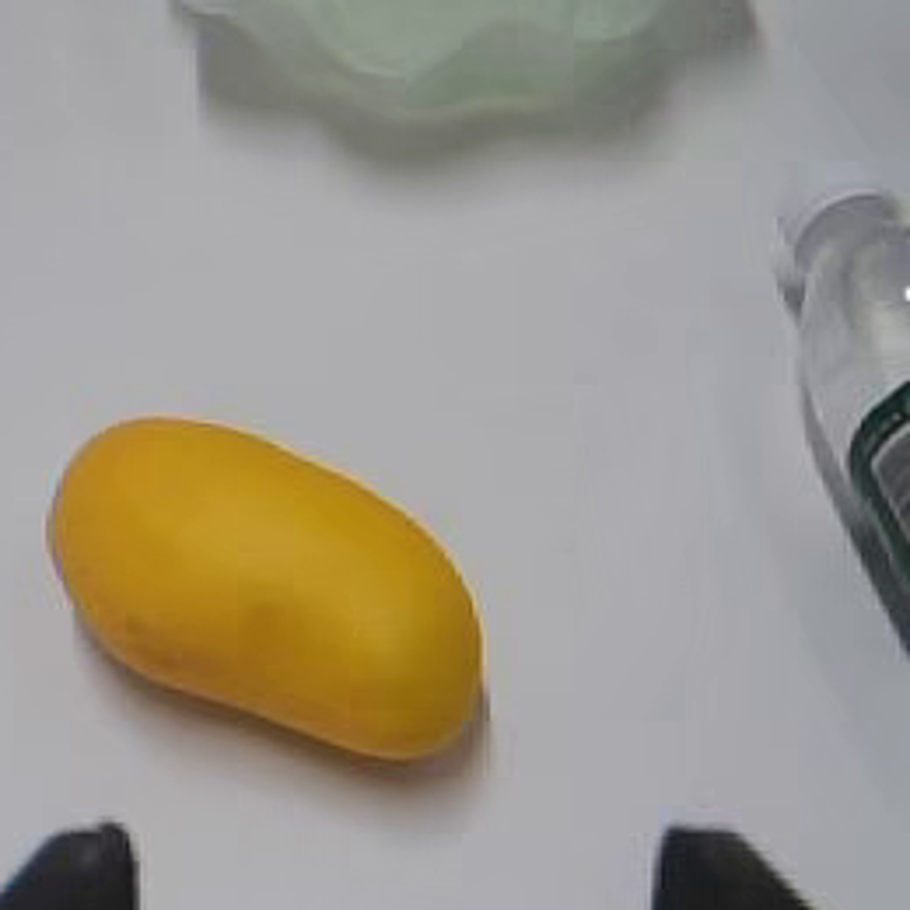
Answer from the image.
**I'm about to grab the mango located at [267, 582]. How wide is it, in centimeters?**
6cm

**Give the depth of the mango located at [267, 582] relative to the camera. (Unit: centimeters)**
39cm

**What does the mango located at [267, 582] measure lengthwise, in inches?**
4in

